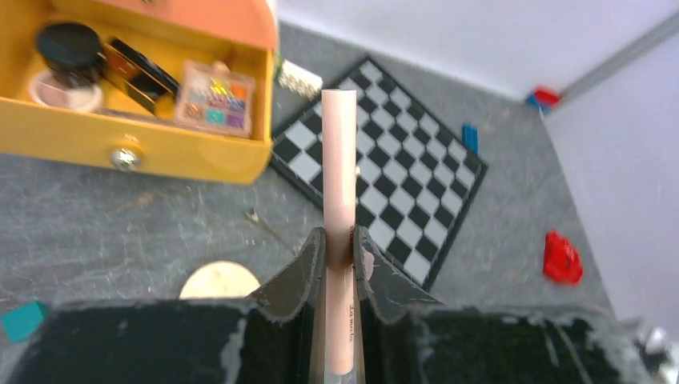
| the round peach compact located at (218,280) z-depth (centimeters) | 38 |
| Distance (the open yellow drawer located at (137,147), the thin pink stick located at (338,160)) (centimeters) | 22 |
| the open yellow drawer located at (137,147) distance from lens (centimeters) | 28 |
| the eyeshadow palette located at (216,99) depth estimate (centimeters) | 35 |
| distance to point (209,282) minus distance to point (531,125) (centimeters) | -45 |
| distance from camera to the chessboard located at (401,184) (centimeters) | 54 |
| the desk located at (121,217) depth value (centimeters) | 38 |
